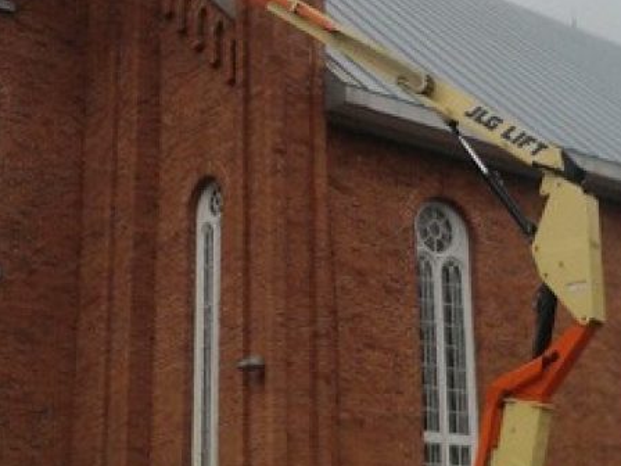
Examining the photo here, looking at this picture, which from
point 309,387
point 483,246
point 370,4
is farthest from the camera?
point 370,4

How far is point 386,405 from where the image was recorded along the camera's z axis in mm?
16407

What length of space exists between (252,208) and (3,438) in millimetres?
4689

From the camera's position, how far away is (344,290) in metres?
16.4

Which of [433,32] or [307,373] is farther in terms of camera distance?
[433,32]

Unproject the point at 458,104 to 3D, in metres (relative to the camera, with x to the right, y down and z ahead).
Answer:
(1.49, -1.30, 14.12)

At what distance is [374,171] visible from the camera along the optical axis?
17.3 metres

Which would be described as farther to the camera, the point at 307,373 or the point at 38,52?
the point at 38,52

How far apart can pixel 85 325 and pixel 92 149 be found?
2.55 metres

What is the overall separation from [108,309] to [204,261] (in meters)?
1.64

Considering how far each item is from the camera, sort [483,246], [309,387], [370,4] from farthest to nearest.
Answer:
[370,4] → [483,246] → [309,387]

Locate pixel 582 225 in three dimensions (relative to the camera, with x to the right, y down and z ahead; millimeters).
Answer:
(2374, -66, 12166)

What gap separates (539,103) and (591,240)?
1011 centimetres

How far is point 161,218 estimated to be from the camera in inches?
722

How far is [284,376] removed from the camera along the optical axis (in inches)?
599

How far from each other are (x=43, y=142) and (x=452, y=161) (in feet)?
18.7

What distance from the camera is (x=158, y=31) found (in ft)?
62.6

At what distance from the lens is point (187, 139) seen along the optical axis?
18.0 meters

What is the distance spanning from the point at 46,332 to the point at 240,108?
4.36 meters

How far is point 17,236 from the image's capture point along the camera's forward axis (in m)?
18.8

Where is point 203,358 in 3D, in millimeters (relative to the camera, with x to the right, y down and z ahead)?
(-1311, 1531, 17030)

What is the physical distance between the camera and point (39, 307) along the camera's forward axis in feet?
61.2
